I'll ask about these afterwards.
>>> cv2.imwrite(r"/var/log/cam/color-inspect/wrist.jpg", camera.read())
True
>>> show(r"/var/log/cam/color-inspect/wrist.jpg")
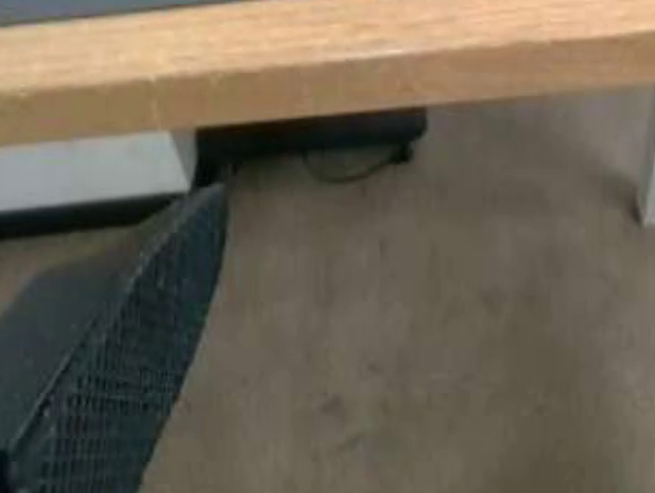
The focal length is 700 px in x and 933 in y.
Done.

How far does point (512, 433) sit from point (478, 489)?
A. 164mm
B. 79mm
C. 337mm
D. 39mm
B
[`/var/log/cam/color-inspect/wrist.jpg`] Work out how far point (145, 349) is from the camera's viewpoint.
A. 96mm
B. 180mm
A
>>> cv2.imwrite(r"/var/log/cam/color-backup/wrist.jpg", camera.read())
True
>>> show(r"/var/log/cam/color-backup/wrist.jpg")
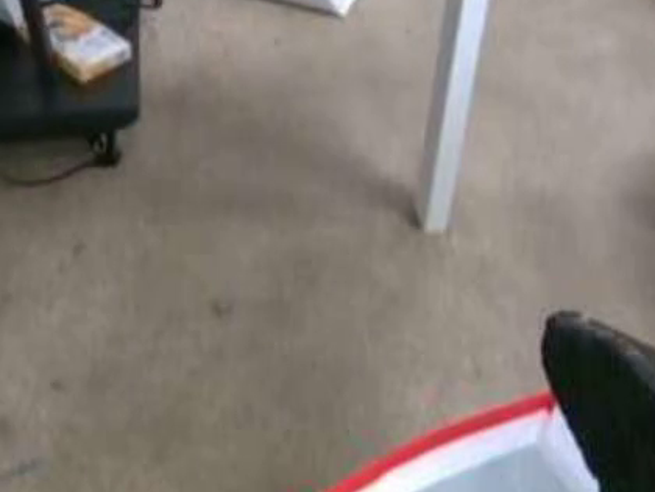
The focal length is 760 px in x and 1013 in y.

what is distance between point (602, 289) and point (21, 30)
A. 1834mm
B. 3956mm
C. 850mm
C
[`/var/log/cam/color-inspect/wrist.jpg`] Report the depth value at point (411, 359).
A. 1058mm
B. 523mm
A
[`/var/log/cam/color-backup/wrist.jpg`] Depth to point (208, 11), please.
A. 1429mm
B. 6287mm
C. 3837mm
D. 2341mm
A
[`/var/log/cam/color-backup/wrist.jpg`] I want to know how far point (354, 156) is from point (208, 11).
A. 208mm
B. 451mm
B
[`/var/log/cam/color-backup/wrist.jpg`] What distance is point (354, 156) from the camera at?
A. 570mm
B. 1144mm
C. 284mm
B
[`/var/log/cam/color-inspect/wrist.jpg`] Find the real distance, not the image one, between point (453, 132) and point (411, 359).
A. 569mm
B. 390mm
B
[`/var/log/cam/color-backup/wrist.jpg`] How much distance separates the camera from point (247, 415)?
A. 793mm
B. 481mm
A
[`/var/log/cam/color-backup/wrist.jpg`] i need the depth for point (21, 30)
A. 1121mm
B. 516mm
A
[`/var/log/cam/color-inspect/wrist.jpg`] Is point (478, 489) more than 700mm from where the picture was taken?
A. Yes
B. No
A
